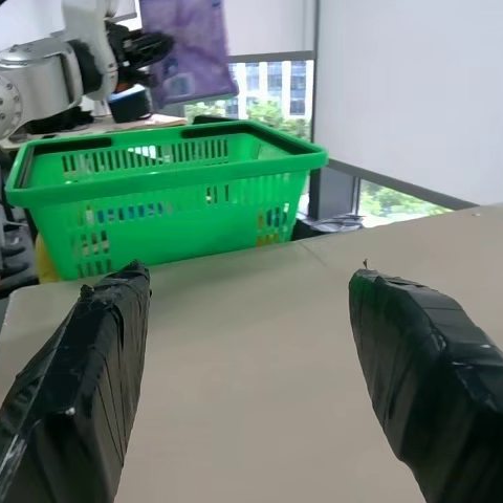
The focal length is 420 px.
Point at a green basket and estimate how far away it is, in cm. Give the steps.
Pixel: (154, 196)
Opposite edges: (30, 212), (302, 184)
Apparent size = sqrt((302 - 30)^2 + (212 - 184)^2) = 273 px
True size: about 33.8 cm
Distance = focal length * true size / apparent size = 420 * 33.8 / 273 = 52.0 cm
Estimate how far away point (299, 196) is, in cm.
55.7
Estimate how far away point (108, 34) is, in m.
0.39
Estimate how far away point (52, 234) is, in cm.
48.1
